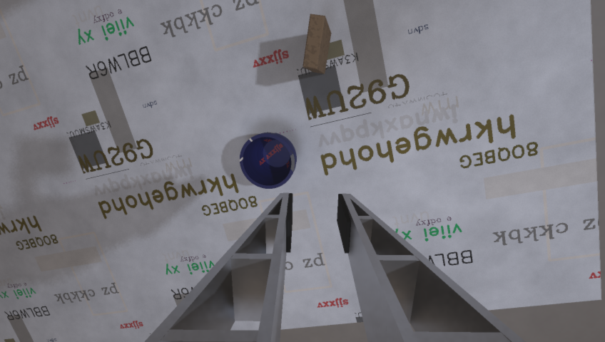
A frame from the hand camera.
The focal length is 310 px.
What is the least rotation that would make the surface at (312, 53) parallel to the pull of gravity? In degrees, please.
About 90°
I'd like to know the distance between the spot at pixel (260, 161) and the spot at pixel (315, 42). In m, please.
About 0.145 meters
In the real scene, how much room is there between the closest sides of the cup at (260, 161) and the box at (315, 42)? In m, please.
About 0.066 meters
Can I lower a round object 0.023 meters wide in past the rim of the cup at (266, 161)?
Yes
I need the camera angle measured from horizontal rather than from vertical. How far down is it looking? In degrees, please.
About 73°
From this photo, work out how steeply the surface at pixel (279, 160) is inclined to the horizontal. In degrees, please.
About 0°
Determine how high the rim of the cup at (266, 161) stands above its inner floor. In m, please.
About 0.040 meters
